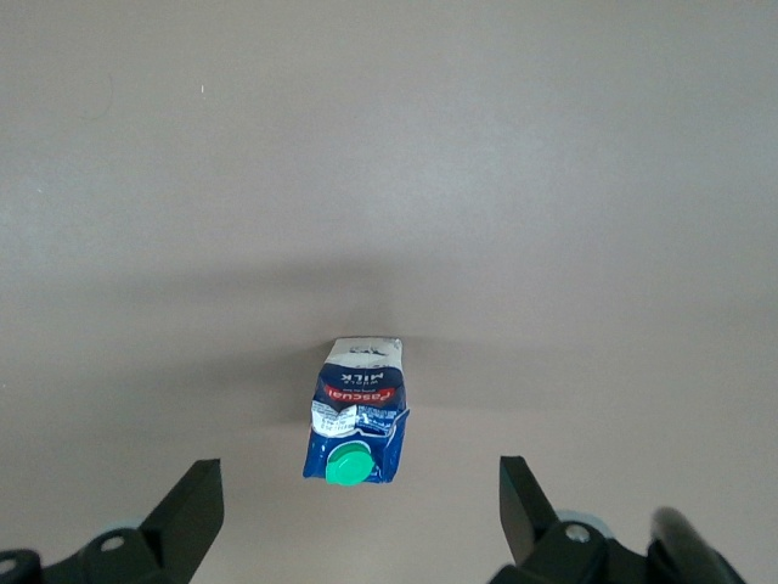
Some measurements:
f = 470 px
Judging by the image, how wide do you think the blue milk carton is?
about 0.077 m

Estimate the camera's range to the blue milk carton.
about 0.353 m

